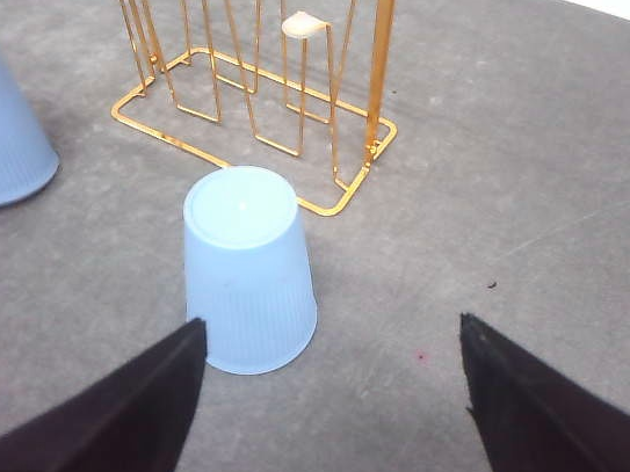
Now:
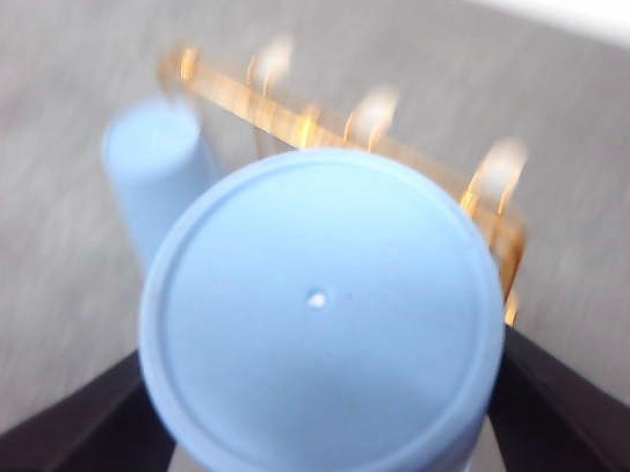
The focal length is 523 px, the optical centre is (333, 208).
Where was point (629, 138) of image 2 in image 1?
[481, 30]
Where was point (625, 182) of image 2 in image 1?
[478, 55]
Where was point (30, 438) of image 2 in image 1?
on the gripper
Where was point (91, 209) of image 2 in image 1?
[15, 66]
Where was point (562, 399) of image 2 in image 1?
on the gripper
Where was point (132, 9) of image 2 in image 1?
out of view
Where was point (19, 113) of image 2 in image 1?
out of view
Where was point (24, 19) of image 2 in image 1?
out of view
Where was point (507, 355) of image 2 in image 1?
on the gripper
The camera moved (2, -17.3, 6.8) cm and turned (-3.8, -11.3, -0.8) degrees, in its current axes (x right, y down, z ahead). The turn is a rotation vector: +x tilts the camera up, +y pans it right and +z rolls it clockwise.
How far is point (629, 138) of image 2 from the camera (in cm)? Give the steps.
Same point in image 1: (481, 30)
Lens distortion: small
Corrected for the turn = (481, 30) rotated by (3.8, 11.3, 0.8) degrees = (610, -23)
Shift in y = -23 - 138 = -161 px
Pixels from centre = -23 - 208 = -231 px
Depth = (focal length * move down - pixels from centre * move ahead) / shift = (523 * (-17.3) - (-231) * 6.8) / (-161) = (-9047.9 - (-1570.8)) / (-161) = -7477.1 / (-161) = 46.4 cm
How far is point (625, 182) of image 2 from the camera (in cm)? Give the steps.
Same point in image 1: (478, 55)
Lens distortion: small
Corrected for the turn = (478, 55) rotated by (3.8, 11.3, 0.8) degrees = (605, 5)
Shift in y = 5 - 182 = -177 px
Pixels from centre = 5 - 208 = -203 px
Depth = (focal length * move down - pixels from centre * move ahead) / shift = (523 * (-17.3) - (-203) * 6.8) / (-177) = (-9047.9 - (-1380.4)) / (-177) = -7667.5 / (-177) = 43.3 cm
